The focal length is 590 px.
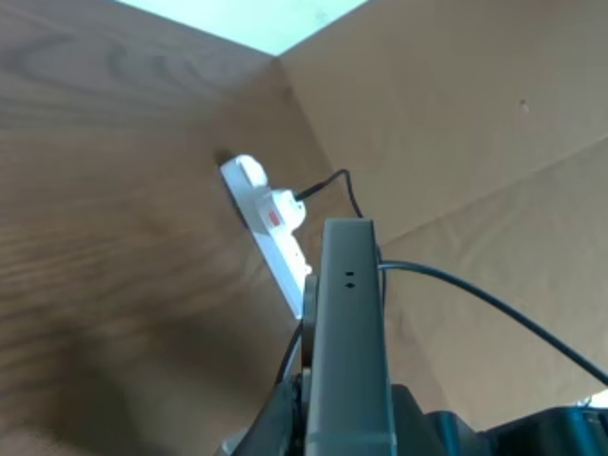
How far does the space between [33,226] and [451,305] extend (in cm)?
81.3

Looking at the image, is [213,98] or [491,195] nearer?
[213,98]

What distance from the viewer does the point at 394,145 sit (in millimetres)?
1074

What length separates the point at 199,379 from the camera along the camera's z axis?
1.660ft

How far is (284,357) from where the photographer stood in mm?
648

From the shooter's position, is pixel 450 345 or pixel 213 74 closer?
pixel 213 74

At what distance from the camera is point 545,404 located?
103.4cm

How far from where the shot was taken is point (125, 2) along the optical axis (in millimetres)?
693

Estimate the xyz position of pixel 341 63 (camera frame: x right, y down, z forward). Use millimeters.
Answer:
(72, -307, 1087)

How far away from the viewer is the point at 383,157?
108.3 centimetres

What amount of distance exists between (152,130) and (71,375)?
0.30 meters

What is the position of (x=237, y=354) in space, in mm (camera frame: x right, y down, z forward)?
(-62, 121, 576)

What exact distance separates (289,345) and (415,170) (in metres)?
0.52

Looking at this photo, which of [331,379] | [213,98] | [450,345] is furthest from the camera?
[450,345]

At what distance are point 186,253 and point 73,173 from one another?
13.5 centimetres

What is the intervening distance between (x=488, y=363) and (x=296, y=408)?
105.9 centimetres

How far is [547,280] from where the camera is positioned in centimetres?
101.2

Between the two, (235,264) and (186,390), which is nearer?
(186,390)

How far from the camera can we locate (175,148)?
0.64 metres

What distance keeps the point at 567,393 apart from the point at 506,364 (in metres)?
0.12

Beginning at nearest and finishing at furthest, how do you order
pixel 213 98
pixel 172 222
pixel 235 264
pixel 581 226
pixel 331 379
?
1. pixel 331 379
2. pixel 172 222
3. pixel 235 264
4. pixel 213 98
5. pixel 581 226

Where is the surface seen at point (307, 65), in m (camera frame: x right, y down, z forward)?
(0.009, -0.309, 1.110)

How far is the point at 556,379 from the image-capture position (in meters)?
1.02
